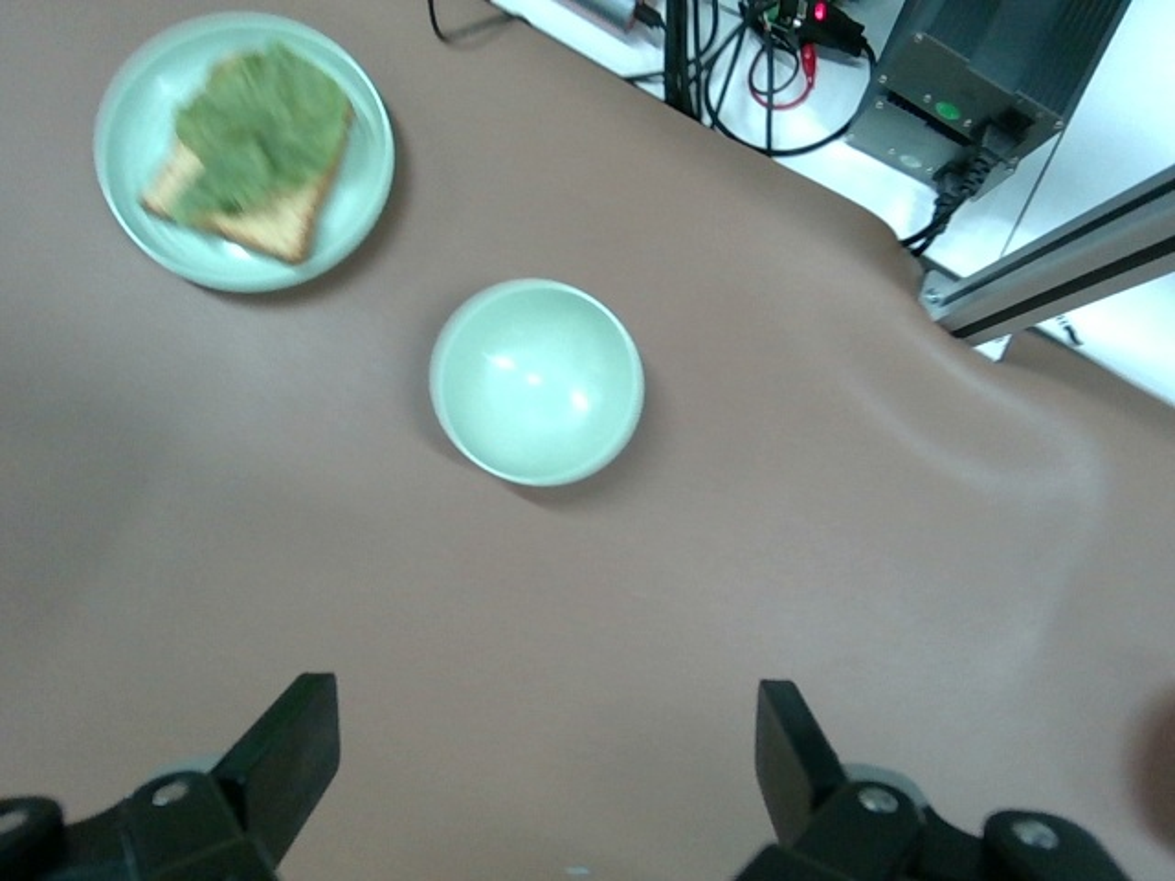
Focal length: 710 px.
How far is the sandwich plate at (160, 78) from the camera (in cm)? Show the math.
Real size ≈ 21.1 cm
Edge pixels: (141, 47), (347, 254)
Size in pixels = √((347 - 141)² + (254 - 47)²) = 292 px
Distance = focal length × real size / size in pixels = 710 × 21.1 / 292 = 51.3 cm
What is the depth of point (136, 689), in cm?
47.6
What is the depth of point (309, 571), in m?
0.494
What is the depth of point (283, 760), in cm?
12.5
